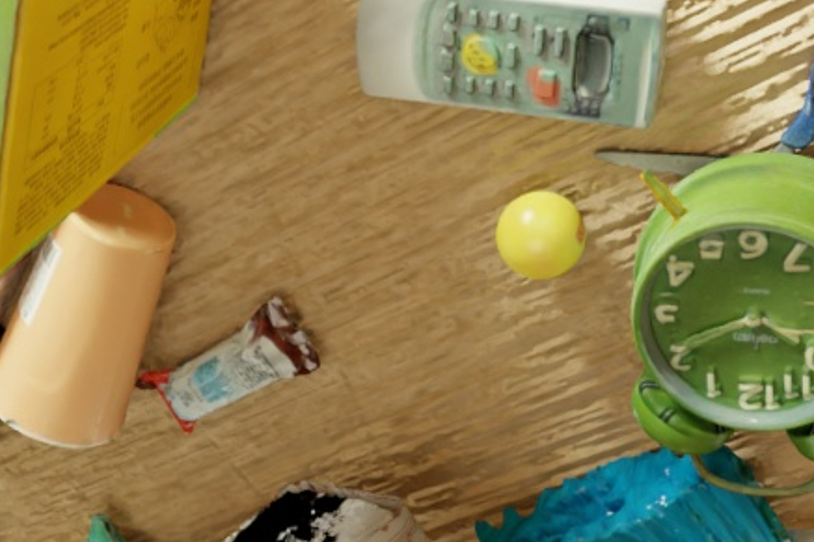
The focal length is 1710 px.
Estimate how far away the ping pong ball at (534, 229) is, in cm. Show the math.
Opposite edges: (494, 237), (585, 237)
Real size ~ 4.2 cm
Apparent size = 585 - 494 = 91 px
Depth = focal length * real size / apparent size = 1710 * 4.2 / 91 = 78.9 cm
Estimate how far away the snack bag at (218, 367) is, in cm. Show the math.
Opposite edges: (168, 409), (306, 328)
Real size ~ 8.4 cm
Apparent size = sqrt((306 - 168)**2 + (409 - 328)**2) = 160 px
Depth = focal length * real size / apparent size = 1710 * 8.4 / 160 = 89.8 cm
